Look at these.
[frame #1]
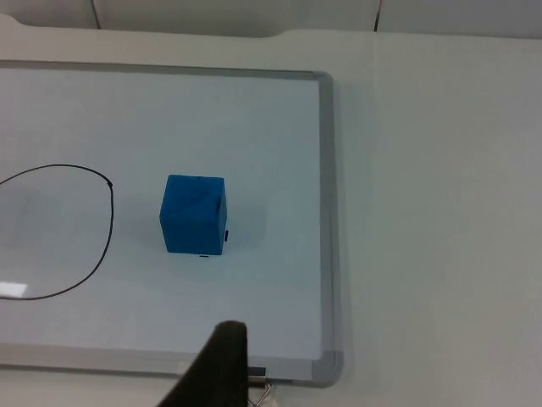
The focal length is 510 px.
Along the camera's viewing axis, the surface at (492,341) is 0.413 m out.
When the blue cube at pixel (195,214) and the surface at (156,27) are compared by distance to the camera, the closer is the blue cube at pixel (195,214).
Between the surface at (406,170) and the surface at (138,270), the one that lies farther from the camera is the surface at (406,170).
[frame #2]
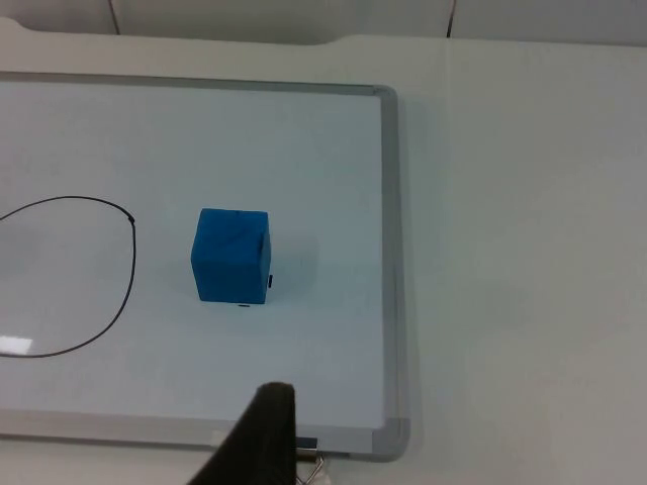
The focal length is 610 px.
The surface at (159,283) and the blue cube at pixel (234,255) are 0.082 m apart.
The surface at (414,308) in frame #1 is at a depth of 0.431 m.
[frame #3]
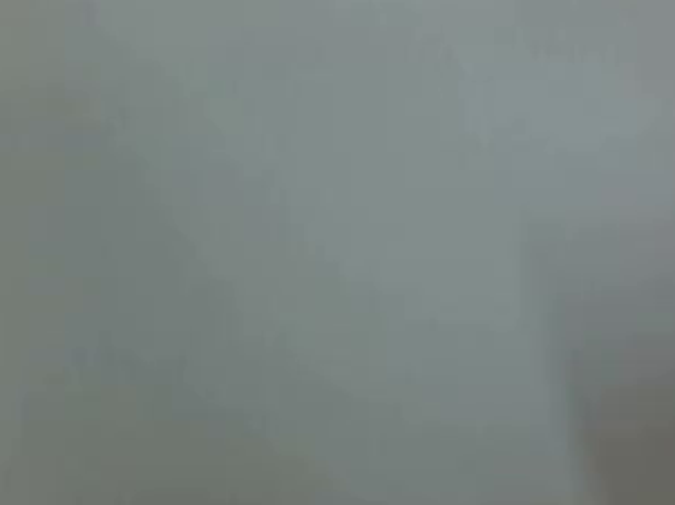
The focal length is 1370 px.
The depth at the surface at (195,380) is 0.128 m.
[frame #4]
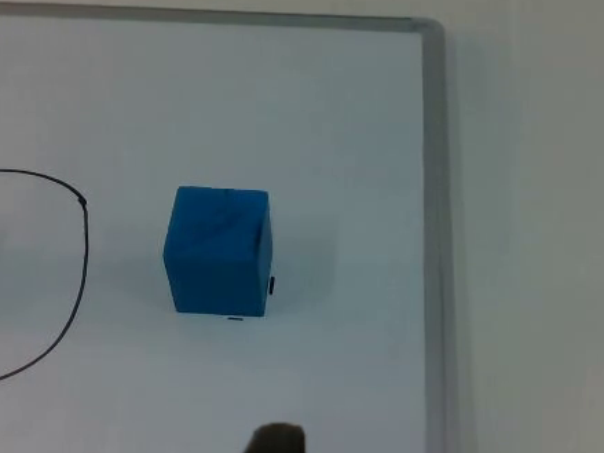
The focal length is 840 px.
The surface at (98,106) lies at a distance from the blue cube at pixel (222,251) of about 0.207 m.
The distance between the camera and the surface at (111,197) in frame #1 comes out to 0.506 m.
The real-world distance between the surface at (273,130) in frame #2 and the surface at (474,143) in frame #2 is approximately 0.193 m.
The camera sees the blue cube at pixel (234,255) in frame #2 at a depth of 0.427 m.
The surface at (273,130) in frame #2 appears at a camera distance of 0.595 m.
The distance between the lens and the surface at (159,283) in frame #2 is 0.474 m.
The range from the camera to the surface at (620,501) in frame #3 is 0.130 m.
